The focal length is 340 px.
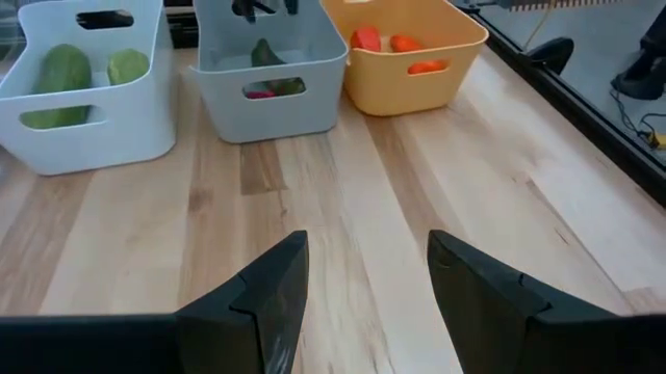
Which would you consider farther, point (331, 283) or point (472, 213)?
point (472, 213)

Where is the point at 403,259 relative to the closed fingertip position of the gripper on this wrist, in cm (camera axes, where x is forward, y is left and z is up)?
(14.2, -3.8, -3.4)

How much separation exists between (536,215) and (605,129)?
0.15 meters

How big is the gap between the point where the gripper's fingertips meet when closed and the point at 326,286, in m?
0.14

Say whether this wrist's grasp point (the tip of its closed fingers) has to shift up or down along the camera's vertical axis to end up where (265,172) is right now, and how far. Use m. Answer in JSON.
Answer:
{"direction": "up", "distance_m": 0.033}

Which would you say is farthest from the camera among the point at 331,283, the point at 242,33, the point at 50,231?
the point at 242,33

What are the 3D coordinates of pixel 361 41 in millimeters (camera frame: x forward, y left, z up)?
(422, -30, 187)

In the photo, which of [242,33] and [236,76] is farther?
[242,33]

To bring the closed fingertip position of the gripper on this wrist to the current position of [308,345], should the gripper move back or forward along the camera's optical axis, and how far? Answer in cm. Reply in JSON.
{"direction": "forward", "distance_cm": 9.9}

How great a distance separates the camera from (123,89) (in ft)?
0.83

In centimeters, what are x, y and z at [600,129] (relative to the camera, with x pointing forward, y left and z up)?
(34.2, -27.1, 6.2)

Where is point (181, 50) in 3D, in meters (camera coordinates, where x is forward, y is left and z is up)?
(0.468, 0.219, 0.195)

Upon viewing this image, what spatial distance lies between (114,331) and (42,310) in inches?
10.23

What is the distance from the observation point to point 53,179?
296 mm

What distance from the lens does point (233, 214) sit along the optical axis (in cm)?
27.5

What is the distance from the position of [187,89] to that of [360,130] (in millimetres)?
215

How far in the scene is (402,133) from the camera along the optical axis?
1.149 ft

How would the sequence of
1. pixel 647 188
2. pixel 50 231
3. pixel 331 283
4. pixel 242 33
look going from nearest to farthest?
pixel 331 283 → pixel 50 231 → pixel 647 188 → pixel 242 33

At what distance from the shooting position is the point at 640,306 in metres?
0.23

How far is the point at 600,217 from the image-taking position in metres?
0.28

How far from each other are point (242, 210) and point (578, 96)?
1.262 feet

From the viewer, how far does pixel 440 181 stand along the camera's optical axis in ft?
1.00

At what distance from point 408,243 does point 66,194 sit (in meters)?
0.29

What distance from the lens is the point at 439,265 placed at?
9.4 centimetres

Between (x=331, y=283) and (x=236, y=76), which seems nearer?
(x=331, y=283)

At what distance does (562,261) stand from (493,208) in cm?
6.3

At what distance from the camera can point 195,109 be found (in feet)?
1.22
